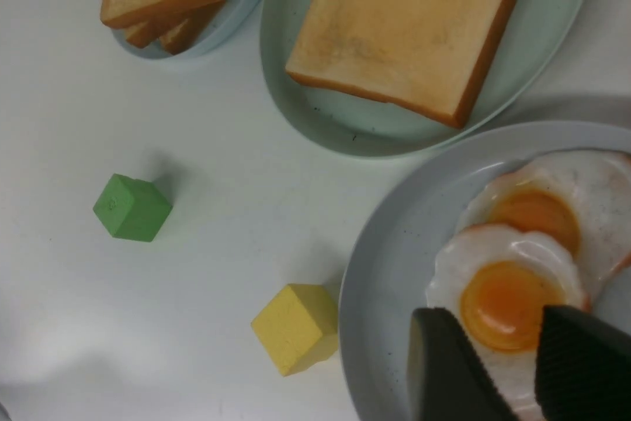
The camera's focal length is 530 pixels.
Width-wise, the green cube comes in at 5 cm.
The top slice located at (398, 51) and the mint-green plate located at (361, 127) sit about 5 cm from each other.
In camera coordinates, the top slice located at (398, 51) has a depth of 28 cm.
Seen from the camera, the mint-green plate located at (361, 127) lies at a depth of 31 cm.
